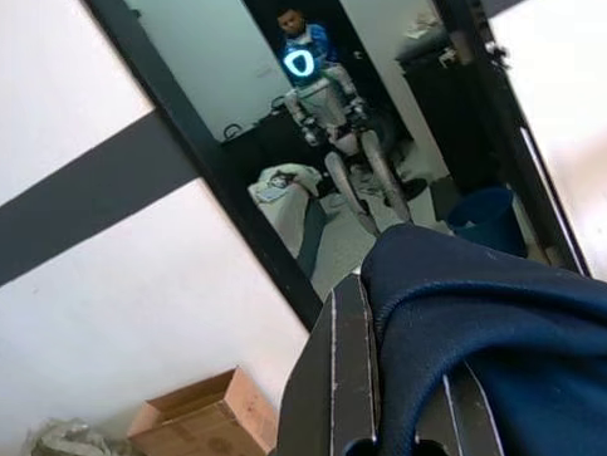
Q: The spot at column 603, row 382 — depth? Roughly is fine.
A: 9 centimetres
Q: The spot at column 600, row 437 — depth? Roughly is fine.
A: 8 centimetres
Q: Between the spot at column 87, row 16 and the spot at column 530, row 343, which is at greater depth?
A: The spot at column 87, row 16
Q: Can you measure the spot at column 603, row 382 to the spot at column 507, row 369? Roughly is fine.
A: 2 centimetres
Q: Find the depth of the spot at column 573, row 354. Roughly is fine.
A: 9 centimetres
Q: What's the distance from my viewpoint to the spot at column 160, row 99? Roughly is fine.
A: 115 centimetres
